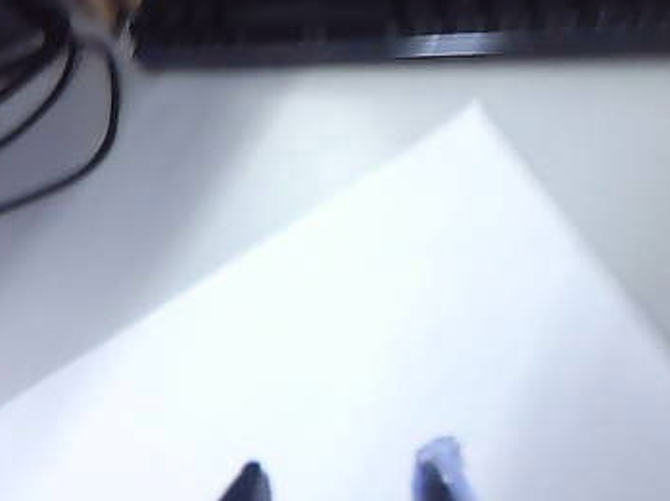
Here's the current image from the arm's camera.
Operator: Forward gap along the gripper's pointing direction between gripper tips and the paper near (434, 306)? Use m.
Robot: 0.222
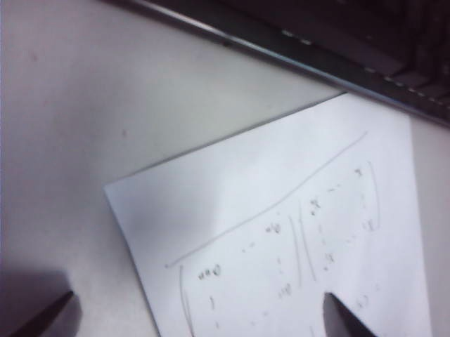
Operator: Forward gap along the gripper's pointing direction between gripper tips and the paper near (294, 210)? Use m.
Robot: 0.071
